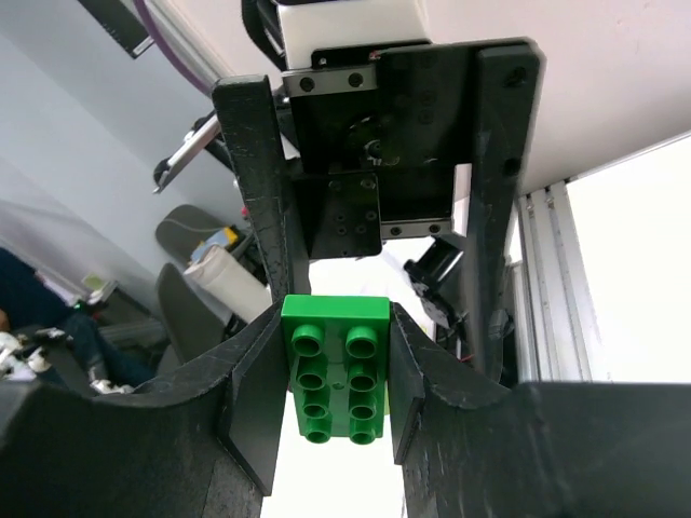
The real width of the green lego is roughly 29 millimeters.
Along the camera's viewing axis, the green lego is 123 millimeters out.
